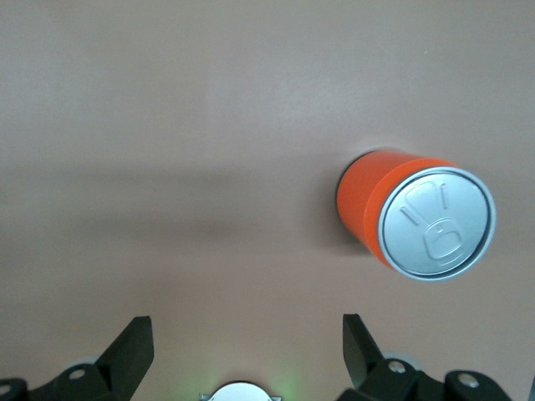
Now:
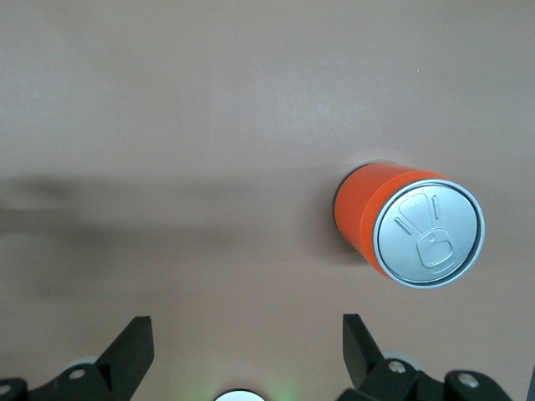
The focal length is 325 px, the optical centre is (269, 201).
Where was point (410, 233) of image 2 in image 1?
[417, 224]
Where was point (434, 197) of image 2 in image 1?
[442, 186]
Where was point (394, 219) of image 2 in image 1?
[401, 209]
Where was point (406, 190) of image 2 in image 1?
[413, 179]
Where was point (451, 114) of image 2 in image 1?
[461, 98]
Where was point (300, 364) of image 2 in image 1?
[302, 357]
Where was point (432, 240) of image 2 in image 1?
[440, 230]
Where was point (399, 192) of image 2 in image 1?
[406, 181]
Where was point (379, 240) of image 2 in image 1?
[385, 231]
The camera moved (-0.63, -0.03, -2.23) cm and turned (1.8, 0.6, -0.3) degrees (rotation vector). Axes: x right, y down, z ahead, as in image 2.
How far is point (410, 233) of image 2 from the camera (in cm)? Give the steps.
Same point in image 1: (417, 224)
Lens distortion: small
Corrected for the turn = (417, 224) rotated by (-1.8, -0.6, 0.3) degrees = (413, 235)
Shift in x = 413 - 410 = 3 px, too small to triangulate
Depth by eye ≈ 45.6 cm
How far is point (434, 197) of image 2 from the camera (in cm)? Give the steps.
Same point in image 1: (442, 186)
Lens distortion: small
Corrected for the turn = (442, 186) rotated by (-1.8, -0.6, 0.3) degrees = (438, 197)
Shift in x = 438 - 434 = 4 px, too small to triangulate
Depth by eye ≈ 44.7 cm
